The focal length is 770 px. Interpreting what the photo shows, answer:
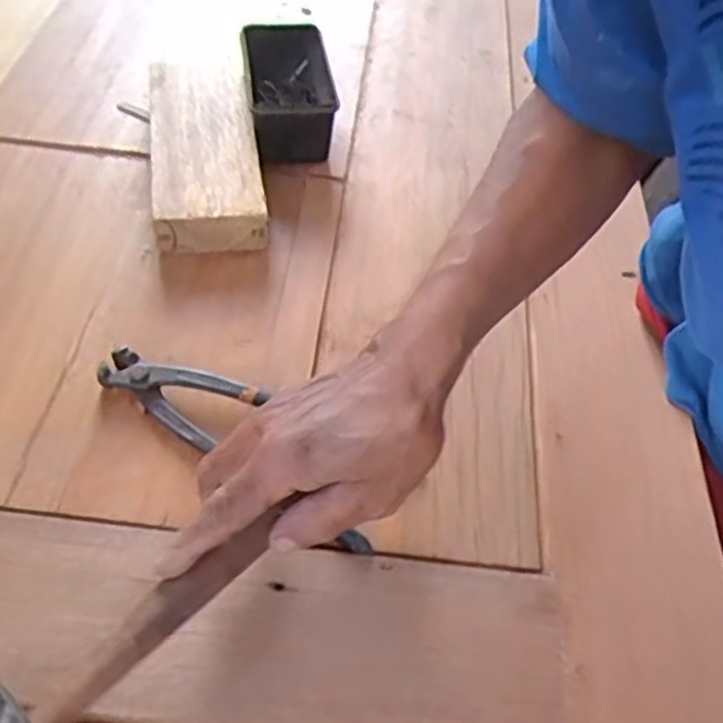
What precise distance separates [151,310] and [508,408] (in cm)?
27.4

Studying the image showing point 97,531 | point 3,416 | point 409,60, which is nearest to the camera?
point 97,531

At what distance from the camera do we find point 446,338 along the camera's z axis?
40.4 centimetres

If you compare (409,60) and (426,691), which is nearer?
(426,691)

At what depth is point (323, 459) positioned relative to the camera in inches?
14.69

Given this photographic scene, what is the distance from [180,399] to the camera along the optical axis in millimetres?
524

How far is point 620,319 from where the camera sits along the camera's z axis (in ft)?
1.99

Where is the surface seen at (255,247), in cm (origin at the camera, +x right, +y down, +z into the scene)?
(-8.6, -9.2, 62.9)

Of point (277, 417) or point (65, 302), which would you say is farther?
point (65, 302)

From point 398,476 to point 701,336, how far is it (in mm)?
180

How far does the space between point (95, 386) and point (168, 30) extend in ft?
1.72

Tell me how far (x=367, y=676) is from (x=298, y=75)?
57.9 centimetres

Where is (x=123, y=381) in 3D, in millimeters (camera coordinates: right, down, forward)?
(-159, 13, 514)

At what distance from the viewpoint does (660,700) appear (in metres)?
0.42

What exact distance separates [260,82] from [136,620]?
53.8 cm

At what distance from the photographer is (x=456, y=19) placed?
0.91 metres

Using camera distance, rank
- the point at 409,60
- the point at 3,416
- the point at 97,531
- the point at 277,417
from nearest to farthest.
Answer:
the point at 277,417
the point at 97,531
the point at 3,416
the point at 409,60

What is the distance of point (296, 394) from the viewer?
406 mm

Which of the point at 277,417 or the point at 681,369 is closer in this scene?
the point at 277,417

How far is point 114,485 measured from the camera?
48.1 cm

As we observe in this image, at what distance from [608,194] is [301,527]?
26.2 cm

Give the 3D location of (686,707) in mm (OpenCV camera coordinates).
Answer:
(175, 187, 417)

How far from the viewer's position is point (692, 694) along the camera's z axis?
16.55 inches
